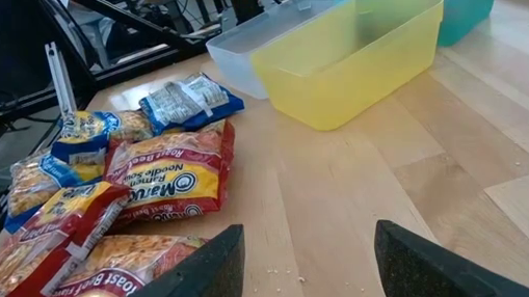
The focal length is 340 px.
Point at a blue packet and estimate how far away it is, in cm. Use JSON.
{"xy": [190, 102], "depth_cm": 42.0}
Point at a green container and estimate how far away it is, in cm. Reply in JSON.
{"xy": [458, 25], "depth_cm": 40.2}
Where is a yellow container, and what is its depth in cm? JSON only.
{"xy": [356, 54], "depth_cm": 30.7}
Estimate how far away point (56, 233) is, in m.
0.254
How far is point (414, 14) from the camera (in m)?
0.377
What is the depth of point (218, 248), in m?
0.085
